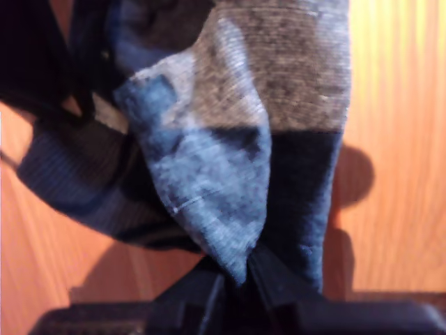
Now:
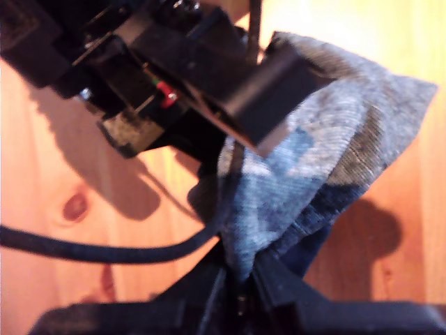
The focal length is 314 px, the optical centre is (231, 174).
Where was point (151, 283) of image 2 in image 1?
[8, 283]
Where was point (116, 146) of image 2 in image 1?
moved
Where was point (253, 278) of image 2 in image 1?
on the gripper
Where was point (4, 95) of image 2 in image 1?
out of view
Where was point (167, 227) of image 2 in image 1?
[14, 211]
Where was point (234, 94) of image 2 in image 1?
moved
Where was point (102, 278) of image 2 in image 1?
out of view
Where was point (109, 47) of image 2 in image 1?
out of view
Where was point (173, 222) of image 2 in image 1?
[20, 204]
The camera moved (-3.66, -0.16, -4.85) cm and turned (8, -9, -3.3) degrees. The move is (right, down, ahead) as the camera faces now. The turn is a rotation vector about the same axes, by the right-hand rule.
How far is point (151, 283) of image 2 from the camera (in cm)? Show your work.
Match in image 1: (8, 283)
Lens distortion: small
With the camera's turn undone = (8, 283) rotated by (-8, 9, 3.3) degrees = (59, 310)
Shift in x = 59 − 151 = -92 px
Pixels from centre = 59 − 231 = -172 px
Depth = (focal length × move right − pixels from centre × move ahead) ÷ shift = (314 × (-3.66) − (-172) × (-4.85)) ÷ (-92) = (-1149.24 − 834.2) ÷ (-92) = -1983.44 ÷ (-92) = 21.6 cm
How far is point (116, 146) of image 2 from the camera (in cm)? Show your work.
Match in image 1: it moved, so can't triangulate
Depth by eye ≈ 11.0 cm
